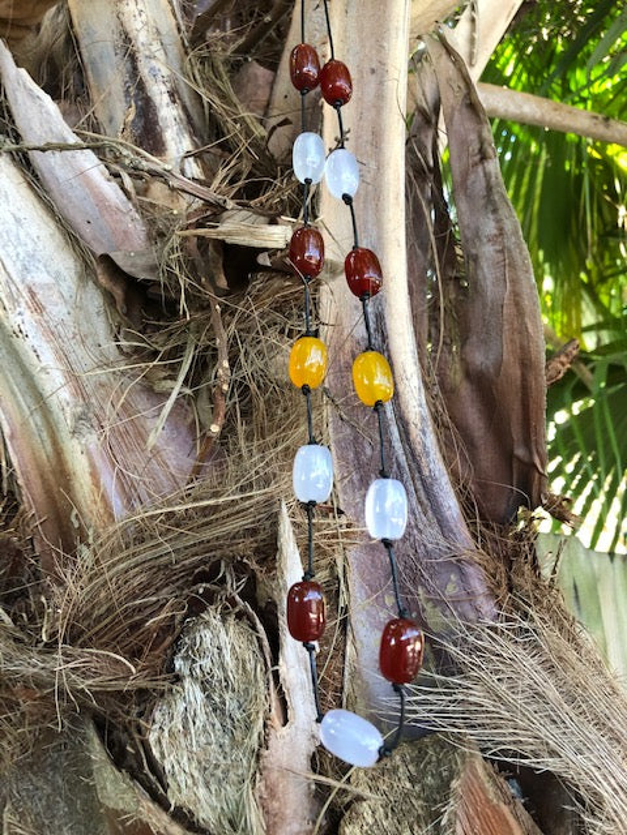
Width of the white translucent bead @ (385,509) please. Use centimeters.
around 2 centimeters

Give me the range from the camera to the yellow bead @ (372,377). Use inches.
around 24 inches

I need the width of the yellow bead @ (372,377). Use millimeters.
around 17 millimeters

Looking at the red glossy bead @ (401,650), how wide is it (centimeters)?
around 2 centimeters

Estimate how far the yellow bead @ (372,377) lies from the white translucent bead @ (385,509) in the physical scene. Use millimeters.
around 59 millimeters

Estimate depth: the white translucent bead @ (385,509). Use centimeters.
around 58 centimeters

